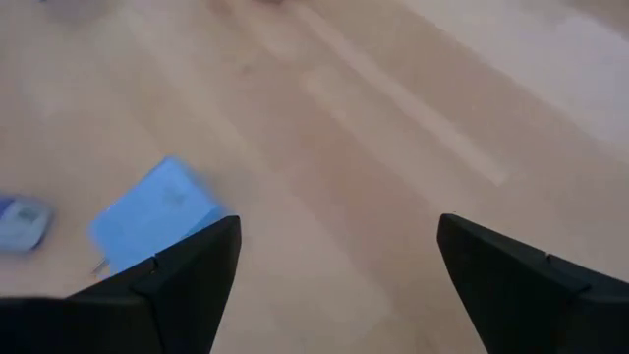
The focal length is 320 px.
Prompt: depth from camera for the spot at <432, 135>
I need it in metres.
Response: 0.183

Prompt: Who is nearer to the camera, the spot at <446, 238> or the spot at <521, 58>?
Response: spot at <446, 238>

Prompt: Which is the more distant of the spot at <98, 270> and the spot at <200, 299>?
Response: spot at <98, 270>

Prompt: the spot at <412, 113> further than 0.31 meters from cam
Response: no

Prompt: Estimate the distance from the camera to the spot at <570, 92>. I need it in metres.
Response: 0.182

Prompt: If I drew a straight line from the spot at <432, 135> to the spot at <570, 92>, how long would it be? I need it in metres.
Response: 0.083

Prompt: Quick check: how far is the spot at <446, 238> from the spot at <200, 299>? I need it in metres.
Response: 0.075

